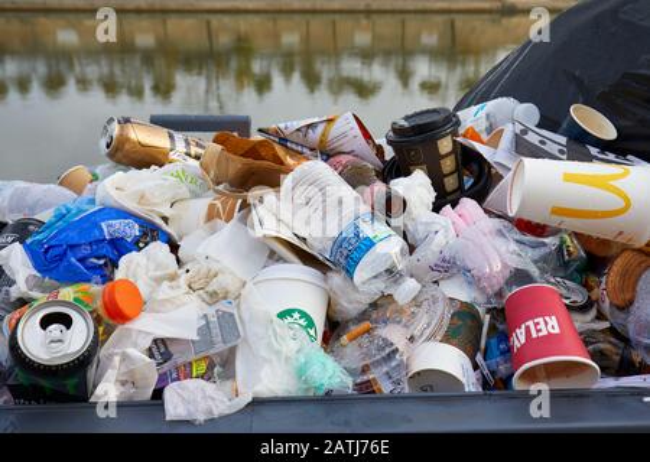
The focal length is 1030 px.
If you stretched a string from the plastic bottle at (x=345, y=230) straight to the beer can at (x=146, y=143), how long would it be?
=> About 436 millimeters apart.
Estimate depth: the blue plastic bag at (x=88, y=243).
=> That's 1177 millimeters.
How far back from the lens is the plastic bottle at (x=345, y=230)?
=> Around 1137 millimeters.
